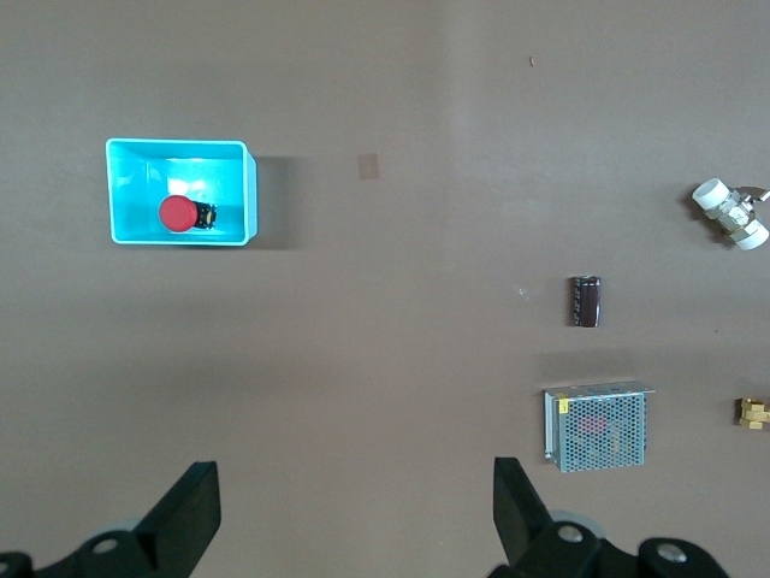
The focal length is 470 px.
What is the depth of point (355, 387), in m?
0.60
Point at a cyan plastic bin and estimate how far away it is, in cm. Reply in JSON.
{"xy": [148, 169], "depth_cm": 55.0}
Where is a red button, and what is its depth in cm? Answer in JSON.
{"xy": [177, 210], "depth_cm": 48.2}
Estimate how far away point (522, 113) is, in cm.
55.9
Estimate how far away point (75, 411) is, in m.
0.59
